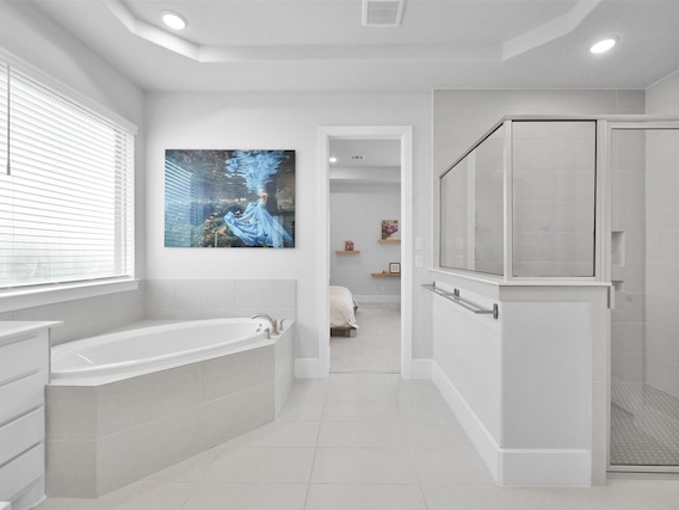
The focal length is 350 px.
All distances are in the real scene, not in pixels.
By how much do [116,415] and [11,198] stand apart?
1.30m

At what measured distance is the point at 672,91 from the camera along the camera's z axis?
2.54m

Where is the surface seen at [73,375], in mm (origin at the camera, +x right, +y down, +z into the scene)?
(-1238, 562, 1657)

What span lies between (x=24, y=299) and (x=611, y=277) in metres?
3.00

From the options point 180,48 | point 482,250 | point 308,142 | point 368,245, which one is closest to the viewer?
point 482,250

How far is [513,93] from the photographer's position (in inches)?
113

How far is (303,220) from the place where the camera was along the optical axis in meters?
3.04

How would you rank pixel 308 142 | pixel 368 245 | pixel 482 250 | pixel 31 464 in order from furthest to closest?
pixel 368 245, pixel 308 142, pixel 482 250, pixel 31 464

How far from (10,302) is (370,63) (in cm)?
263

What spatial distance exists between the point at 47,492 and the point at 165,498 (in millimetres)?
527

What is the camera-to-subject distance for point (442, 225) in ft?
9.63

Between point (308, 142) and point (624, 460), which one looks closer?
point (624, 460)

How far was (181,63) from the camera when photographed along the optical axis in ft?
8.55

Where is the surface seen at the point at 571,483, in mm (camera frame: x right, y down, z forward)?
(1093, 1074, 1610)

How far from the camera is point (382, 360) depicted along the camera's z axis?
139 inches

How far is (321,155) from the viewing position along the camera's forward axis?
3.01 meters

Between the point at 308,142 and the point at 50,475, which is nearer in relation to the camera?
the point at 50,475

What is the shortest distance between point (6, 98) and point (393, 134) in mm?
2482

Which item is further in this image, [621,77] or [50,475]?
[621,77]

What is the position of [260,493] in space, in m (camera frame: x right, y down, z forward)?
(-0.36, 1.09, 1.60)

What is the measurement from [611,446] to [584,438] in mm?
183

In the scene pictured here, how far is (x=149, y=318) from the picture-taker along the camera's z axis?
3.06 m

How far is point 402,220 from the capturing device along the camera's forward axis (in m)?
3.02
